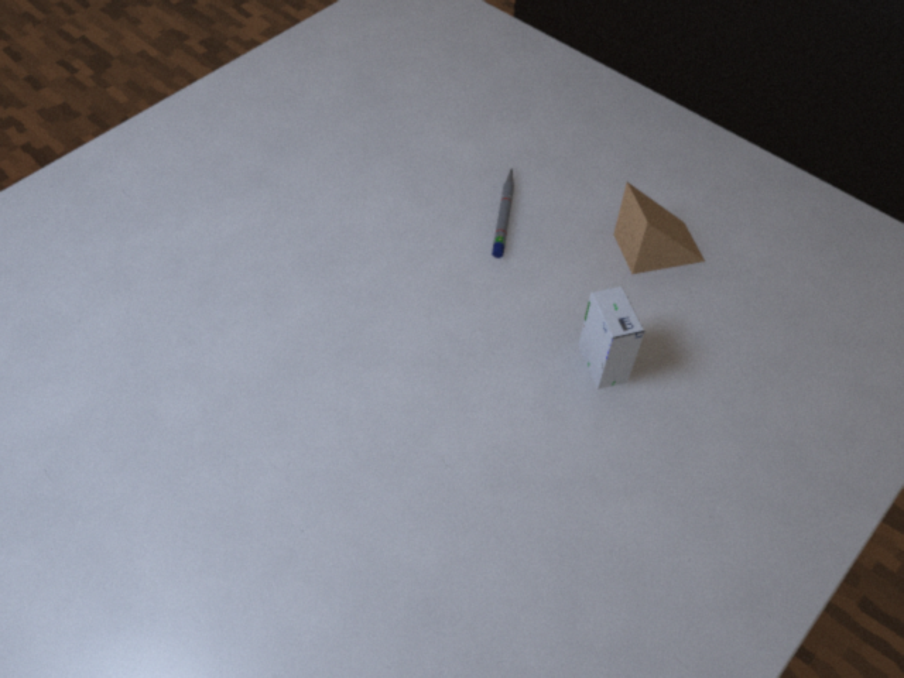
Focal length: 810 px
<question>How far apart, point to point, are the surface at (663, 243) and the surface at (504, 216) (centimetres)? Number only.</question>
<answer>17.7</answer>
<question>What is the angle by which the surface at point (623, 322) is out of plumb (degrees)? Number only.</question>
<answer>90</answer>
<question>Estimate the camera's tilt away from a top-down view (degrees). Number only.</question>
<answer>35</answer>
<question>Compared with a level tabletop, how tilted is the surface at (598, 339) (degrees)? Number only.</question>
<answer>90</answer>
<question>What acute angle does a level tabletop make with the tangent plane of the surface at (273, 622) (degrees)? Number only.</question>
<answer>0</answer>
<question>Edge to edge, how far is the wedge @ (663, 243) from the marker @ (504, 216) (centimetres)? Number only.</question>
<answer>11.8</answer>
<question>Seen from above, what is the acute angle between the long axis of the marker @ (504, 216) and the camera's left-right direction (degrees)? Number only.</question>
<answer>81</answer>
